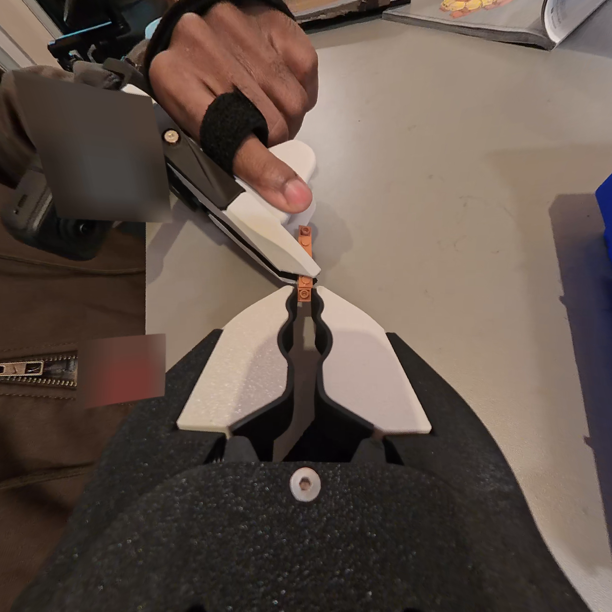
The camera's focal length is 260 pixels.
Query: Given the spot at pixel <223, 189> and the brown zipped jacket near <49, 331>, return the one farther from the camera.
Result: The brown zipped jacket near <49, 331>.
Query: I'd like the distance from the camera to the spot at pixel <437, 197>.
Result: 20.0cm.
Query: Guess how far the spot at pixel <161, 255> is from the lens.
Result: 24.4cm.
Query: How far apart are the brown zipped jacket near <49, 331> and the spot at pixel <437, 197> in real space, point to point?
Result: 31.0cm.
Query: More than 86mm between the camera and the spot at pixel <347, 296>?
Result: Yes.
